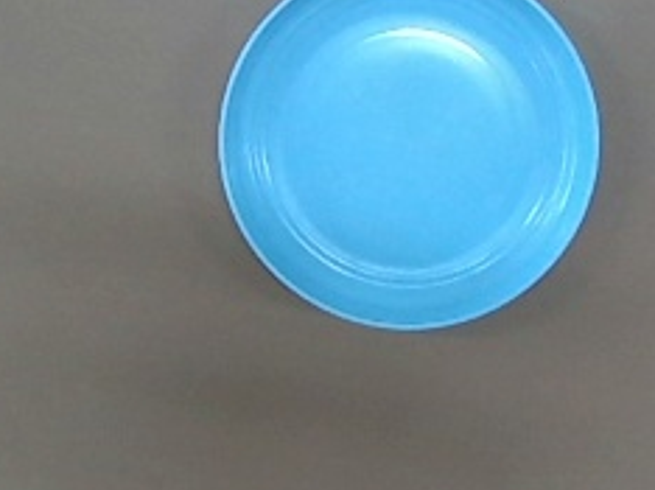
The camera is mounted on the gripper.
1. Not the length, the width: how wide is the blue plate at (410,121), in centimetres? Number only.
19.7
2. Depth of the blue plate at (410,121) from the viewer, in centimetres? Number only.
58.0
